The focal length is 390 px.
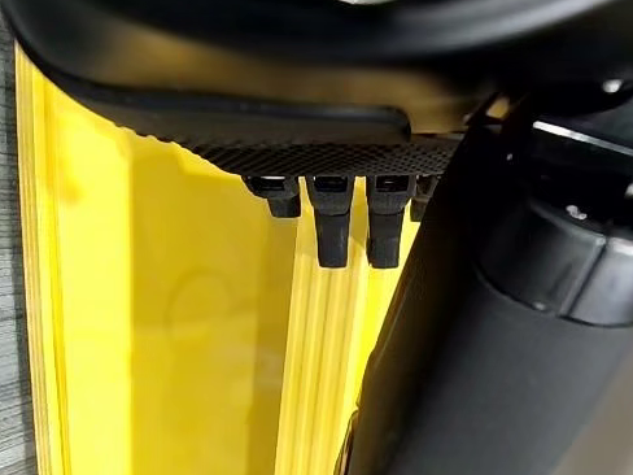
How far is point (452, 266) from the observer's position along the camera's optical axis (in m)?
0.06

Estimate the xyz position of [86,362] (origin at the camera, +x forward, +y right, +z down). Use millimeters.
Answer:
(507, -276, 152)

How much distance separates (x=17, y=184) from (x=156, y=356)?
29.9 centimetres

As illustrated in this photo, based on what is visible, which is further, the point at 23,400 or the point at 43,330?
the point at 23,400

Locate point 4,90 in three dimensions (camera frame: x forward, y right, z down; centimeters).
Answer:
(56.1, -39.9, -18.9)

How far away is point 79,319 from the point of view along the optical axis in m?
0.49

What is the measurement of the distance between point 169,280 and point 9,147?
0.884ft

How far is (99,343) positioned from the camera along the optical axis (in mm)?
513

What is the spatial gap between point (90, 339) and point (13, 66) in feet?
1.21

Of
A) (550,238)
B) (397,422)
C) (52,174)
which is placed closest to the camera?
(550,238)

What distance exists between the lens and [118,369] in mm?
538

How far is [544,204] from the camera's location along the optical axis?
4.9 cm

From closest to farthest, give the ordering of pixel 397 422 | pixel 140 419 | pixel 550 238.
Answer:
pixel 550 238, pixel 397 422, pixel 140 419

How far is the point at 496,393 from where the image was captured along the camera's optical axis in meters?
0.06

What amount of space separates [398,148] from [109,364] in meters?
0.56

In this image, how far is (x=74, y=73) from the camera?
2.39 inches

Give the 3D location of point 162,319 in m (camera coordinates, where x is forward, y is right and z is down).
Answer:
(0.572, -0.211, 0.115)

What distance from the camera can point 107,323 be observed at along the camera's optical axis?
51.6cm

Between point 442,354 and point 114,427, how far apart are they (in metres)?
0.61

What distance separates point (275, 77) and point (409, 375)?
52 millimetres

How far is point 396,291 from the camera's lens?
2.93 inches

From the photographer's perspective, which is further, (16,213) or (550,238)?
(16,213)
